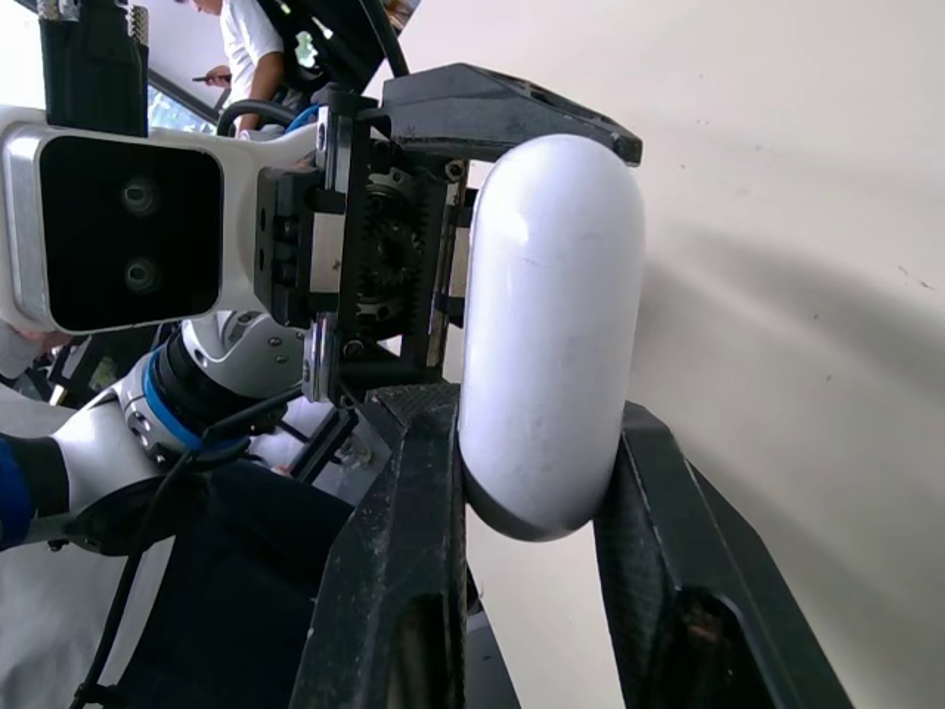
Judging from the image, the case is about 0.05 metres long.
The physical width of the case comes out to 0.02 metres.
